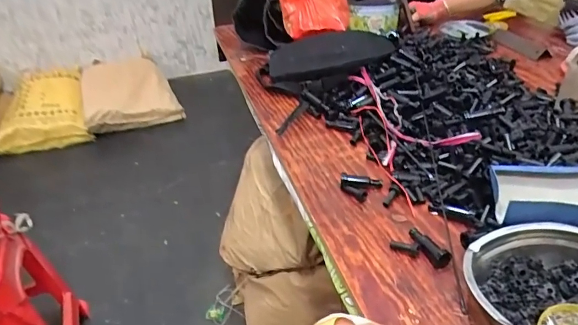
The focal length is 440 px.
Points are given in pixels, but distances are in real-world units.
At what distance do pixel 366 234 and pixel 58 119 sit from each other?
2501 mm

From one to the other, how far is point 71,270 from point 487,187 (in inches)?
69.56

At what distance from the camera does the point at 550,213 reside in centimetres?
54.1

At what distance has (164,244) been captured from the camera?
185.7 centimetres

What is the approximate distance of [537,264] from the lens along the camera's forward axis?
1.752ft

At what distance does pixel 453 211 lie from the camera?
65.1cm

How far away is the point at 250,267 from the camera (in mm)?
1179

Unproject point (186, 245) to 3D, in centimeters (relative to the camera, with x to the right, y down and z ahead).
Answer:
(-43.1, 35.0, 185.3)

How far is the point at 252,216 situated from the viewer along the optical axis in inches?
43.93

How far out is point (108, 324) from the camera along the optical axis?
1552 mm

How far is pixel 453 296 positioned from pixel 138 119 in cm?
252.9

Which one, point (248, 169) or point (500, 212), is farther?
point (248, 169)

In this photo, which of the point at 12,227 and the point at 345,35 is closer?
the point at 345,35

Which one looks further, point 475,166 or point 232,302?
point 232,302

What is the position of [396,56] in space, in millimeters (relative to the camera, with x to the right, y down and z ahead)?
(237, -234, 968)

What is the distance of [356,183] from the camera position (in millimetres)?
709

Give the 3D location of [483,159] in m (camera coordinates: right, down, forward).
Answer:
(0.305, -0.005, 0.687)

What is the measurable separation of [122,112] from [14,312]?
73.55 inches

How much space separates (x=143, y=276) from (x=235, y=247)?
778mm

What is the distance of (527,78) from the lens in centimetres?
105.5

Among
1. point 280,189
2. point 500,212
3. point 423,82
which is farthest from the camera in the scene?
point 280,189

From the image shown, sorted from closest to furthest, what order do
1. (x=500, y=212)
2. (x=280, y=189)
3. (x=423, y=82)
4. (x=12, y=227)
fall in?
(x=500, y=212) → (x=423, y=82) → (x=280, y=189) → (x=12, y=227)

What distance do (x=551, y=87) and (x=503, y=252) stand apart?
2.044 feet
